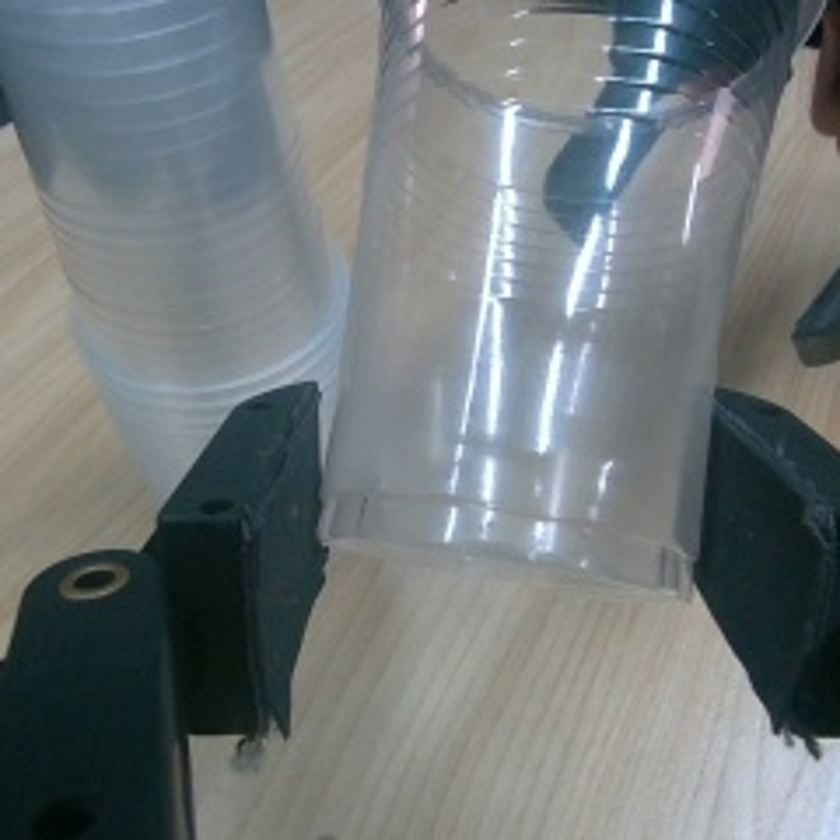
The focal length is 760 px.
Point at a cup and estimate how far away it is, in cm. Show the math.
Position in the image: (575, 113)
Edges: (359, 255), (724, 299)
Size in pixels = √((724 − 359)² + (299 − 255)²) = 368 px
Actual size ≈ 4.2 cm
Depth = focal length × actual size / size in pixels = 760 × 4.2 / 368 = 8.7 cm
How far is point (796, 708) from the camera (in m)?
0.077
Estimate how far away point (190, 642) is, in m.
0.073
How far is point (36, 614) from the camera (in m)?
0.063
